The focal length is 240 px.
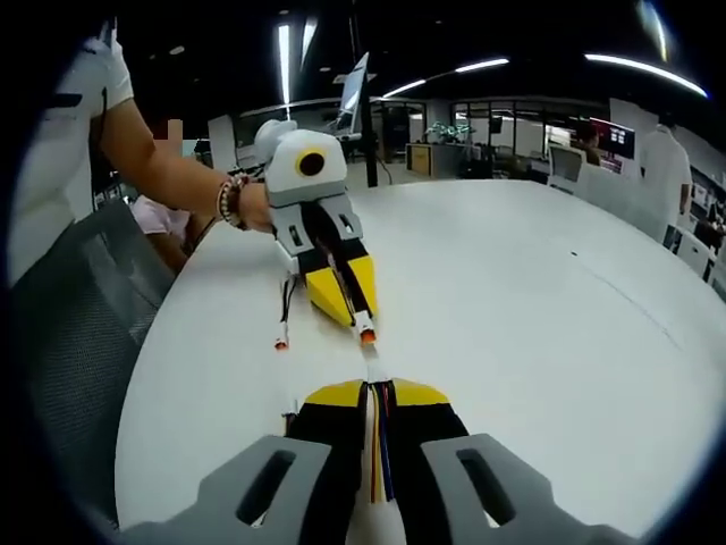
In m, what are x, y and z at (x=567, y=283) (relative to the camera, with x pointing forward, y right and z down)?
(0.216, 0.235, 0.009)

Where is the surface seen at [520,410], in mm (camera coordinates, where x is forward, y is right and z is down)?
(114, 95, 87)

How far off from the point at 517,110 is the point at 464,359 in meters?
5.740

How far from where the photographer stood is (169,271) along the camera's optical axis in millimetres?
282

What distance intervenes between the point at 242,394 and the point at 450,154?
5018 millimetres

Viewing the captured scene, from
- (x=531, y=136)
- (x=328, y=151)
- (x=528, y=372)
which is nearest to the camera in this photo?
(x=528, y=372)

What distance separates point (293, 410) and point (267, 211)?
19.2 cm

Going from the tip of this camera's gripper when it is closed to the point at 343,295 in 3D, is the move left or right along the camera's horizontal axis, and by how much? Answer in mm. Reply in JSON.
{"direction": "left", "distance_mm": 32}

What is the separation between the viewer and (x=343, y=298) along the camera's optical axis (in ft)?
0.576

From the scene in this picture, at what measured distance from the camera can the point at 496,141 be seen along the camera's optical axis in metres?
4.173

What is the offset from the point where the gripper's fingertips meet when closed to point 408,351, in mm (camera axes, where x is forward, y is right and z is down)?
(41, 16, 1)

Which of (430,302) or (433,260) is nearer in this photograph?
(430,302)

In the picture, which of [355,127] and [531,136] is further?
[531,136]

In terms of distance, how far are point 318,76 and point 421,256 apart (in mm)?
5567

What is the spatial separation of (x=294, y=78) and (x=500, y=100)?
14.844 feet

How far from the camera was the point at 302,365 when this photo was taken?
0.162 m

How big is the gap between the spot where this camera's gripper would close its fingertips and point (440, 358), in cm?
5.0

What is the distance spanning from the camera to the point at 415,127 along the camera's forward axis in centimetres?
506.1

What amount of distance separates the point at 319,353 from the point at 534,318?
190mm

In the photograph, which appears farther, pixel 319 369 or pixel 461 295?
pixel 461 295

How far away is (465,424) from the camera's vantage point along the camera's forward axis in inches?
4.52

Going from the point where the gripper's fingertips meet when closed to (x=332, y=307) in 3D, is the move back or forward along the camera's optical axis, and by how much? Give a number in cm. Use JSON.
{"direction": "forward", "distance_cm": 4.4}

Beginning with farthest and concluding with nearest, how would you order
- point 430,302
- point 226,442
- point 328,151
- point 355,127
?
point 355,127
point 430,302
point 328,151
point 226,442

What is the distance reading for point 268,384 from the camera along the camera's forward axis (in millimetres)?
146

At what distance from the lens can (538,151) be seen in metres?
3.472

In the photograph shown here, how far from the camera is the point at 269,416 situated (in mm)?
125

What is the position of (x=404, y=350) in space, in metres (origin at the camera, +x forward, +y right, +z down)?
(0.170, 0.024, 0.055)
